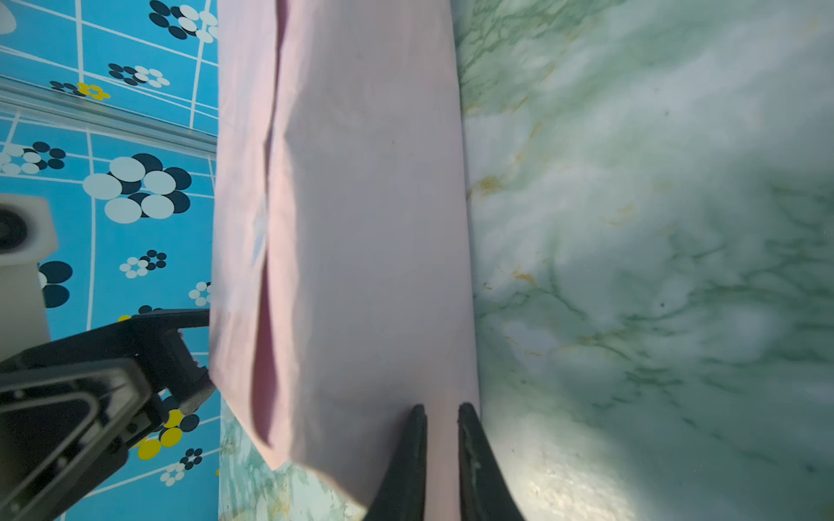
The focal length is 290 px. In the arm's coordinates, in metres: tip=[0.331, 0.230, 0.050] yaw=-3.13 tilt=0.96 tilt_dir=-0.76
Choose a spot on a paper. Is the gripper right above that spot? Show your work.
Paper: at (366, 102)
Where the gripper would land: (438, 418)
Gap right in the picture ≈ -0.001 m
Gap up in the picture ≈ 0.092 m
Picture right, in the arm's axes = (cos(yaw), sin(yaw)) = (cos(-3.13), sin(-3.13)) = (-1.000, -0.012)
Picture up, in the arm's axes = (-sin(yaw), cos(yaw)) = (0.012, -1.000)
Move = gap right × picture right + gap up × picture up = -0.001 × (-1.000, -0.012) + 0.092 × (0.012, -1.000) = (0.002, -0.092) m
Target = tip + move = (0.331, 0.230) + (0.002, -0.092) = (0.333, 0.138) m
Distance to move = √(0.002² + (-0.092)²) = 0.092 m
Lined up (within 0.02 m)? 0.092 ≥ 0.02, so no
